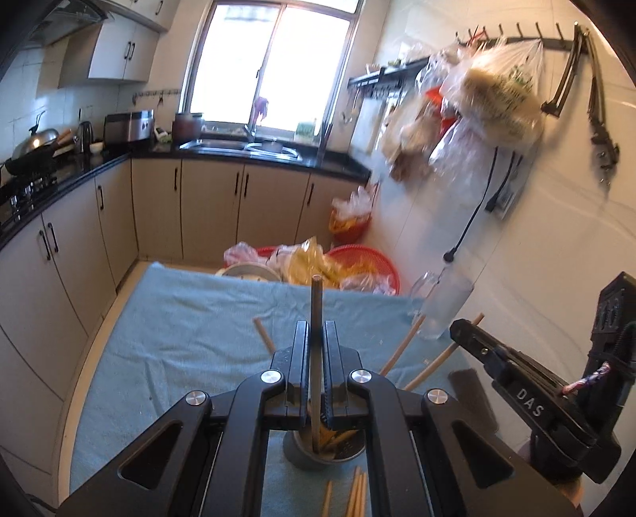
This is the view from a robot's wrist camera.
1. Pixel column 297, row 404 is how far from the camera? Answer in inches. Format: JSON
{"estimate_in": 2.8}
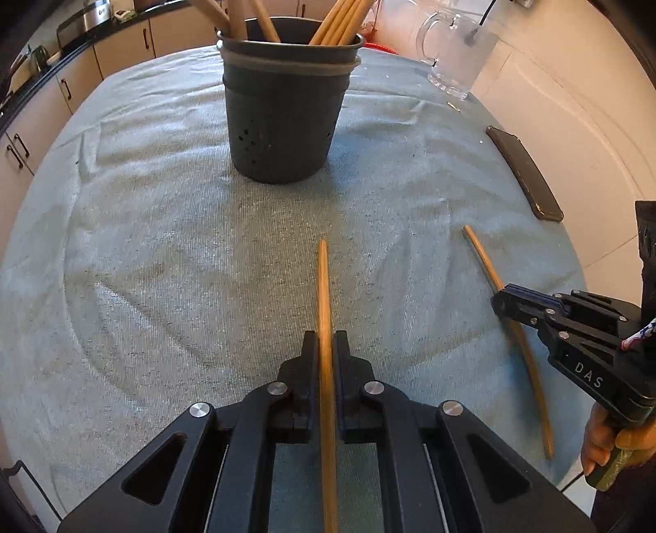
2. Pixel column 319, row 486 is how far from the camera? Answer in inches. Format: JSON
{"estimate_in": 3.9}
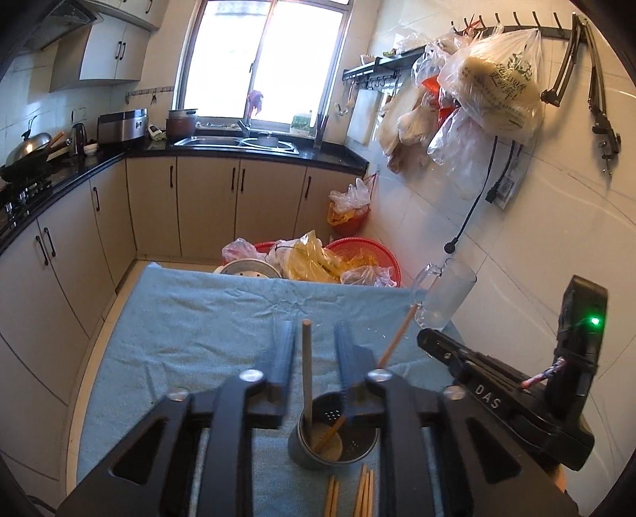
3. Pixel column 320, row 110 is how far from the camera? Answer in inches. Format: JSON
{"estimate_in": 61.3}
